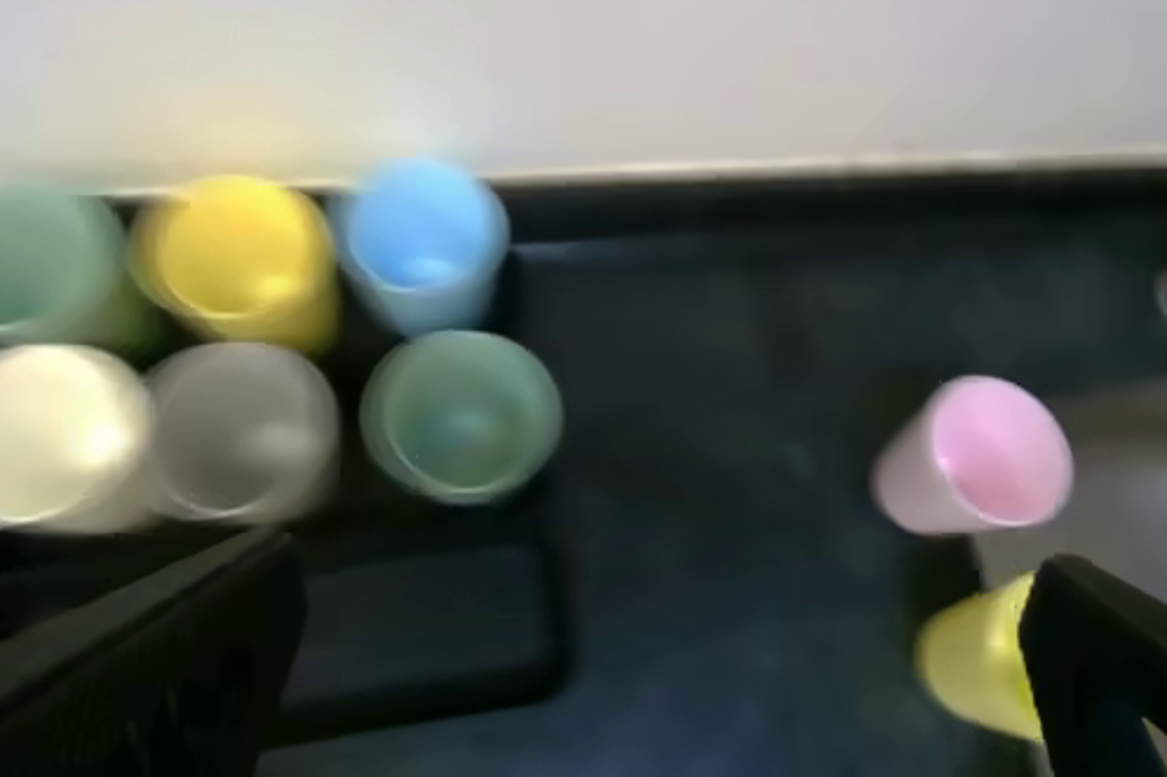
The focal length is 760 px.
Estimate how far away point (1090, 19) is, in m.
0.380
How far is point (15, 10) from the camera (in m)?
0.268
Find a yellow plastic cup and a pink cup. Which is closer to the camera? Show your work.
Yellow plastic cup: pixel (231, 247), depth: about 35.7 cm
Pink cup: pixel (973, 473), depth: about 41.4 cm
Comparison: 35.7 < 41.4
Closer to the camera: yellow plastic cup
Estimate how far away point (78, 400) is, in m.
0.308
